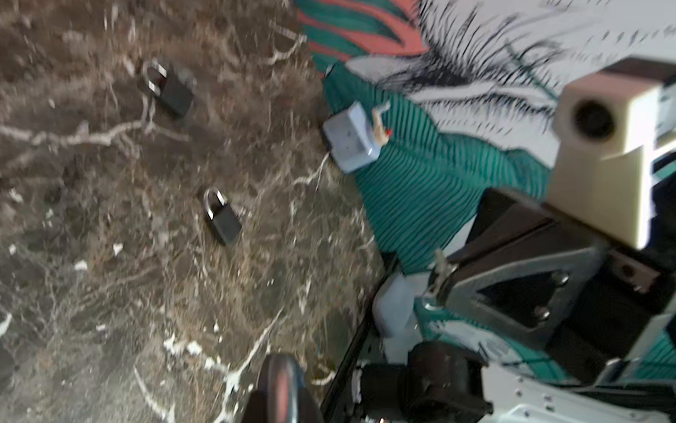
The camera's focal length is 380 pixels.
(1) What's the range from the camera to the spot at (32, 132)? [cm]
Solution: 21.0 cm.
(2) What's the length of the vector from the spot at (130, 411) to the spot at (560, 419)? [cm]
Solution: 42.1 cm.
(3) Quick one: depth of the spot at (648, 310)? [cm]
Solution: 21.1 cm.
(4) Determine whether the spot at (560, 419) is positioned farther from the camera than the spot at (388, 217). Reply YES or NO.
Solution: NO.
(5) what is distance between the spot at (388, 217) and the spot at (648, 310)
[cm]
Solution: 55.4 cm.
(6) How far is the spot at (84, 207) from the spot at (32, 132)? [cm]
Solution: 5.4 cm.
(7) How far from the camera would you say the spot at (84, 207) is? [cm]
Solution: 23.3 cm.
